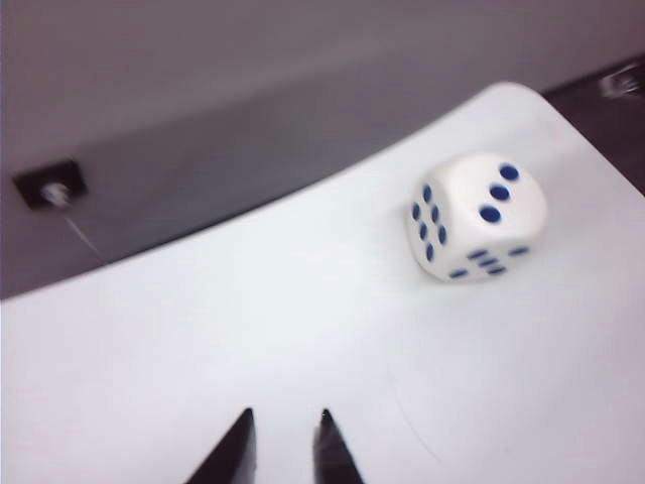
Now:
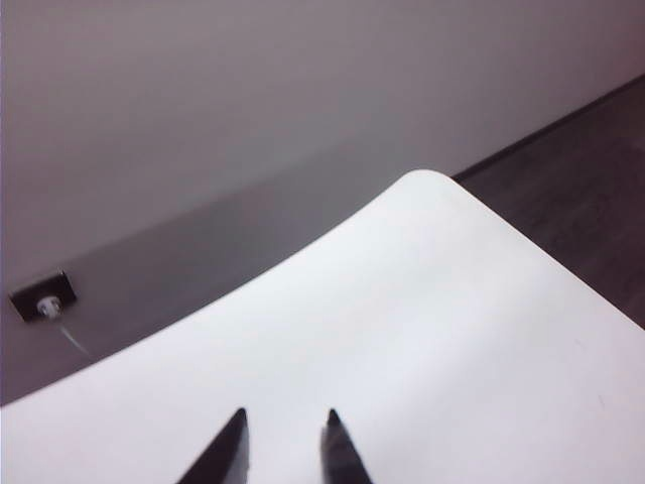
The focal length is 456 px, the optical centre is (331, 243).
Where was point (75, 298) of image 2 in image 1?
[85, 189]
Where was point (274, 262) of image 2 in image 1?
[300, 179]
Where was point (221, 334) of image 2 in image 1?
[266, 249]
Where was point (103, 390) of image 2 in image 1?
[122, 300]
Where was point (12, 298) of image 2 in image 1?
[15, 180]
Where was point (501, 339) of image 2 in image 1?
[592, 296]
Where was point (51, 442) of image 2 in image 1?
[56, 356]
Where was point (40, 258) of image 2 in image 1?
[47, 137]
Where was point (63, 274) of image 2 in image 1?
[72, 160]
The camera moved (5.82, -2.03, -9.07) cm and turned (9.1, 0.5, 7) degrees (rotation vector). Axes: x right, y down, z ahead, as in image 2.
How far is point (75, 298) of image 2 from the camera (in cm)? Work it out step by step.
In image 1: (85, 189)
Lens distortion: small
Corrected for the turn = (85, 189) rotated by (-9.1, -0.5, -7) degrees = (80, 292)
Shift in y = 292 − 298 = -6 px, too small to triangulate
Estimated depth ≈ 84.2 cm
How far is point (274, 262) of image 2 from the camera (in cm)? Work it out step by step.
In image 1: (300, 179)
Lens distortion: small
Corrected for the turn = (300, 179) rotated by (-9.1, -0.5, -7) degrees = (293, 256)
Shift in x = 293 − 274 = 19 px
Pixels from centre = 293 − 331 = -38 px
Depth = (focal length × move right − pixels from centre × move ahead) / shift = (456 × 5.82 − (-38) × (-9.07)) / 19 = (2653.92 − 344.66) / 19 = 2309.26 / 19 = 121.5 cm
